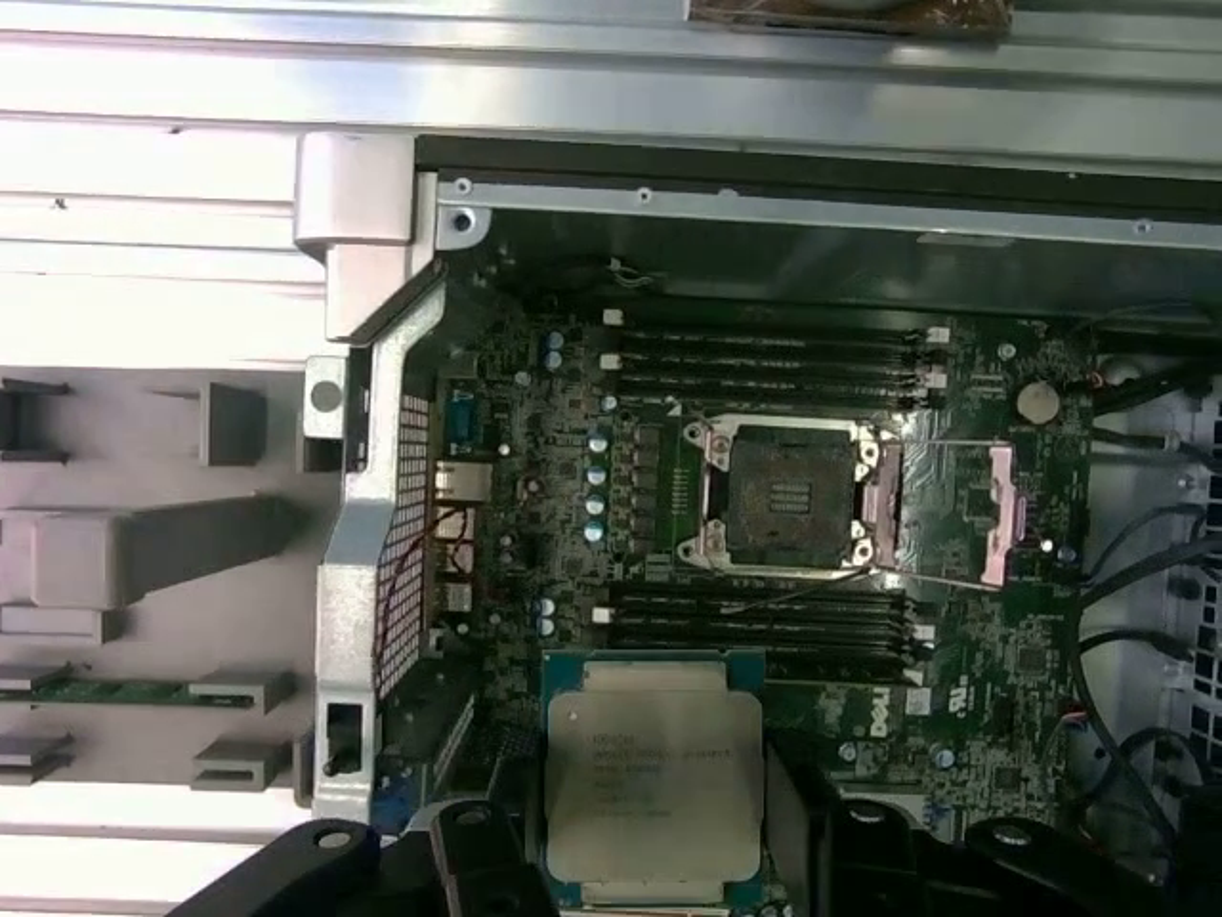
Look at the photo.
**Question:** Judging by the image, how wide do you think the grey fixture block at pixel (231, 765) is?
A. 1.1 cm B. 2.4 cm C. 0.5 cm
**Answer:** B. 2.4 cm

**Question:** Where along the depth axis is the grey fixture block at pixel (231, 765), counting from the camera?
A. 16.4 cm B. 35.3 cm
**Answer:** B. 35.3 cm

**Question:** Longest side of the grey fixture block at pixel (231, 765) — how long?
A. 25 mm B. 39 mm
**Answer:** B. 39 mm

